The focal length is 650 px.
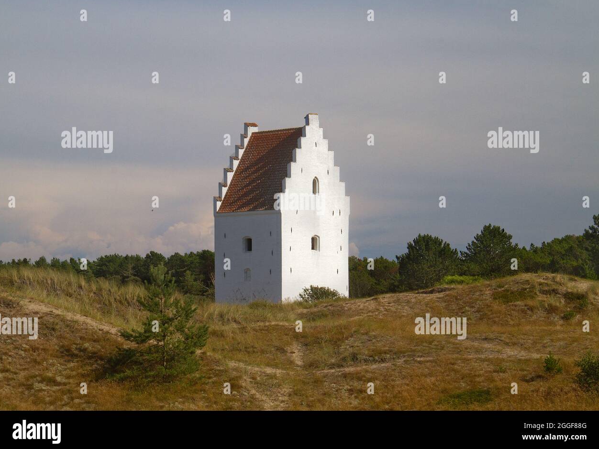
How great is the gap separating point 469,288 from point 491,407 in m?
16.3

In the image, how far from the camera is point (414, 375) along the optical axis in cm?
2050

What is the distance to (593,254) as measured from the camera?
5244 cm

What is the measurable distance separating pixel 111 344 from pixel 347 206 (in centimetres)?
2634

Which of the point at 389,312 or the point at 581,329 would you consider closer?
the point at 581,329

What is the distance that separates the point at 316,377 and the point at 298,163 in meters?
23.1

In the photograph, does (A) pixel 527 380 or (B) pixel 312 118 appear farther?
(B) pixel 312 118

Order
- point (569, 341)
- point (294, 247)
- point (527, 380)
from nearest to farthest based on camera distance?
1. point (527, 380)
2. point (569, 341)
3. point (294, 247)

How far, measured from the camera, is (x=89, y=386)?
1955cm

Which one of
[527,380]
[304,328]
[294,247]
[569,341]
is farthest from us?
[294,247]

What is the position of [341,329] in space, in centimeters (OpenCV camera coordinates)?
(180, 450, 2778)

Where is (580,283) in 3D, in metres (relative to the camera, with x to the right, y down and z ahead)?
(13.82, 2.92, 31.86)

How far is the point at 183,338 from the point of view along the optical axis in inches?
879

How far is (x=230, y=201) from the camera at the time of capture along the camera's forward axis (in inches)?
1722

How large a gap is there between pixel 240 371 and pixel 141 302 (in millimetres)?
4019

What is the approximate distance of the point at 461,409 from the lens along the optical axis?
17904mm

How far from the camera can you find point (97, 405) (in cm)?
1836

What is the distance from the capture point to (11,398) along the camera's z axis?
59.8 feet

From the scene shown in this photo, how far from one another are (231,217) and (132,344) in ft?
70.1

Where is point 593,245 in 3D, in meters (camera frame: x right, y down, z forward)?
(24.77, 1.73, 54.41)

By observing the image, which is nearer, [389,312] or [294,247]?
[389,312]

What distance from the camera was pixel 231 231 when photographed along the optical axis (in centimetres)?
4303

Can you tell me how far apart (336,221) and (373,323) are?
16.9m
